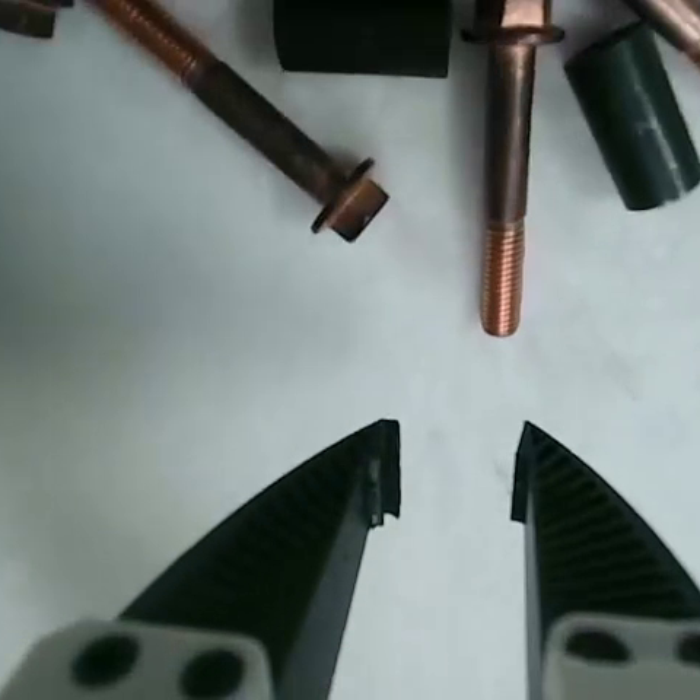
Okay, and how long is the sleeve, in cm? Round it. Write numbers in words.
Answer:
Four centimetres
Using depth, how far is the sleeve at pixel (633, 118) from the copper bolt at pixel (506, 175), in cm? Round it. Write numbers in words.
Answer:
Three centimetres
